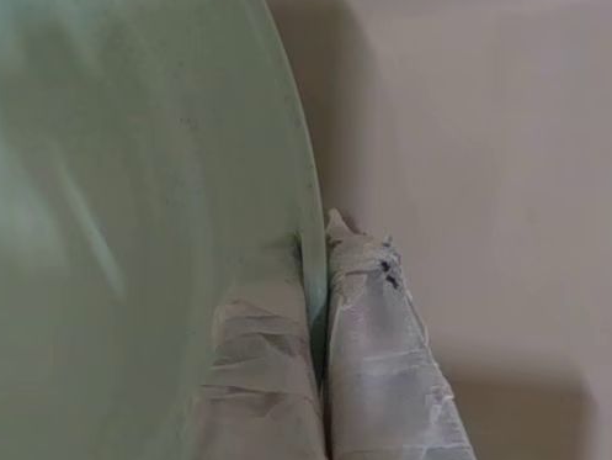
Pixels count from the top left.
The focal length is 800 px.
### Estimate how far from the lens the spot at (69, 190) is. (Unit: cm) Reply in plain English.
In this image, the depth of the spot at (69, 190) is roughly 18.0 cm.

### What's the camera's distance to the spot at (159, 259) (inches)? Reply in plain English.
The camera sees the spot at (159, 259) at a depth of 6.7 in.

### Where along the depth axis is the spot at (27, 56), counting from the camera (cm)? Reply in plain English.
Seen from the camera, the spot at (27, 56) lies at a depth of 17.2 cm.

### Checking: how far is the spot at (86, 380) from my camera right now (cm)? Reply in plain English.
The distance between the lens and the spot at (86, 380) is 18.3 cm.

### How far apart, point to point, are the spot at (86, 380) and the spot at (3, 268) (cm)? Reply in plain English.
The segment joining the spot at (86, 380) and the spot at (3, 268) has a length of 3.4 cm.

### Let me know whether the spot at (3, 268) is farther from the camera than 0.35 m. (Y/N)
N.

